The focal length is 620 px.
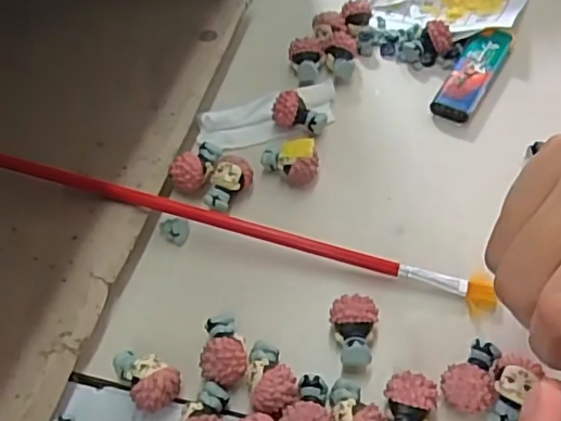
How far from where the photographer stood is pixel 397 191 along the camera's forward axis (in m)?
0.313

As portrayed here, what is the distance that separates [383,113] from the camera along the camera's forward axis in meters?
0.350

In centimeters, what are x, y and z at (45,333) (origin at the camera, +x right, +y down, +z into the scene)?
(-9.6, 5.0, 25.8)

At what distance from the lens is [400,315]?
27.1cm

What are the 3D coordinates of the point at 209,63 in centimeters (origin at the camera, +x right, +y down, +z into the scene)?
(-4.1, -8.5, 35.9)

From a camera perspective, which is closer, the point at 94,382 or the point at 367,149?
the point at 94,382

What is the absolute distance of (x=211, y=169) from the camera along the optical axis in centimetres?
31.7

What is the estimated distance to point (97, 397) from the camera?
257 mm

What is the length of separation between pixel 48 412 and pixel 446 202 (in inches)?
7.91

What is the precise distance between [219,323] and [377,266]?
74 millimetres

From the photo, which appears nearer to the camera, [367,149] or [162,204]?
[162,204]

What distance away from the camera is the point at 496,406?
0.759 feet

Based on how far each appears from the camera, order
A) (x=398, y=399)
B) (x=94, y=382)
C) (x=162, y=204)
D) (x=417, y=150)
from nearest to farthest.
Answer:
(x=398, y=399) < (x=94, y=382) < (x=162, y=204) < (x=417, y=150)

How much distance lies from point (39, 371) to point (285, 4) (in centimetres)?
29.3

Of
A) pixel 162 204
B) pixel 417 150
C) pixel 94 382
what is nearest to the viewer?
pixel 94 382

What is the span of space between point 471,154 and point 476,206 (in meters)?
0.036

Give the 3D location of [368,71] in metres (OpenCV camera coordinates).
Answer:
(0.053, -0.083, 0.368)

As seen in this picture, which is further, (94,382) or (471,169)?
(471,169)

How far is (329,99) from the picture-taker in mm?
353

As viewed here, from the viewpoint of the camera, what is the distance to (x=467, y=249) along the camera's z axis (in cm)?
28.3

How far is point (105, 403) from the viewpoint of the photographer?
0.255 m

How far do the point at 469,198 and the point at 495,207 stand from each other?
1.4cm

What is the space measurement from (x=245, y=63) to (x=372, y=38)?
112 millimetres
